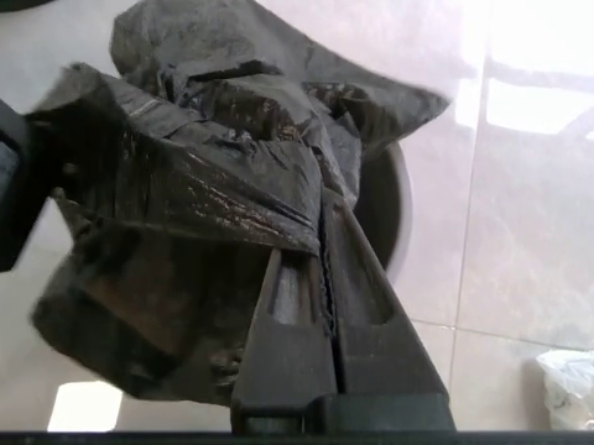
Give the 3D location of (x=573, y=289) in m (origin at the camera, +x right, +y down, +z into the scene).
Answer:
(0.361, 0.088, 0.531)

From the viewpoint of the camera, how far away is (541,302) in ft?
1.74

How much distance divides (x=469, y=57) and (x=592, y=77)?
0.18 m

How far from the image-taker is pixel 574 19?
619 millimetres

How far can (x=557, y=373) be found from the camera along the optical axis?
49.6 cm

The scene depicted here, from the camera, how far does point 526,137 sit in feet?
1.90

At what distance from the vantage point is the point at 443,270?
546 millimetres

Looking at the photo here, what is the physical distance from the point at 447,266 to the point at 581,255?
0.576ft

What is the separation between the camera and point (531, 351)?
51.8 centimetres

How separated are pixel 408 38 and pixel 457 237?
31.6cm

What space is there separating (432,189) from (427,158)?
4.6cm

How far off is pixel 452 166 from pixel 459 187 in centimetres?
3.2

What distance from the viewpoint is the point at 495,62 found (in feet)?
2.00

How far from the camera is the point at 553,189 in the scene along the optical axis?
1.843 feet

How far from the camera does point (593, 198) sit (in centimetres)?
55.7

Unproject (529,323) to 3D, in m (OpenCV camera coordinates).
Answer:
(0.300, 0.130, 0.525)

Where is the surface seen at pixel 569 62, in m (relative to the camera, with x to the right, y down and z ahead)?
(0.406, -0.239, 0.603)

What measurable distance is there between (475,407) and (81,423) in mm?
515
